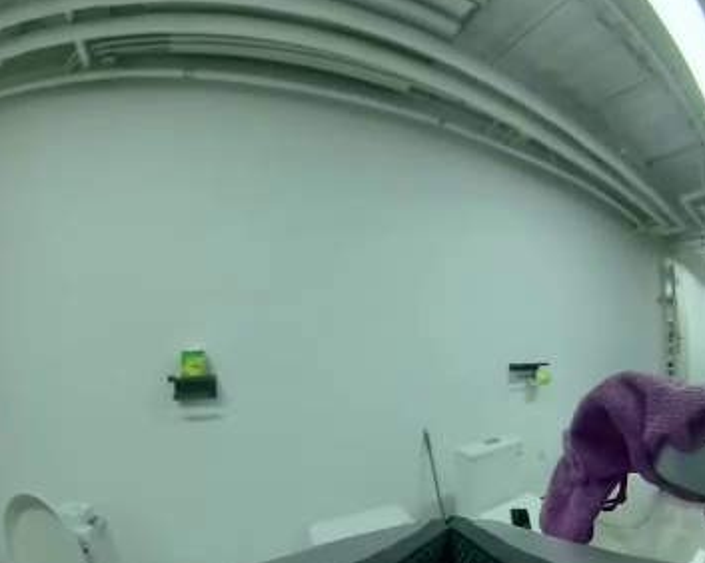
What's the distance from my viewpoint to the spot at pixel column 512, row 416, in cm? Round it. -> ~155 centimetres.
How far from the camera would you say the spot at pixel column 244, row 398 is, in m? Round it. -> ~1.22 metres.
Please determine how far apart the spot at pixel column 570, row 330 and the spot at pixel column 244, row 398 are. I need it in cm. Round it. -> ~216 centimetres.
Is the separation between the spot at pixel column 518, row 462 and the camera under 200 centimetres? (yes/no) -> Yes.
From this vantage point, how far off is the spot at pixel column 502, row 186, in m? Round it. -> ~1.88 metres.
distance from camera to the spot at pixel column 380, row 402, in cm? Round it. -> ~137 centimetres.
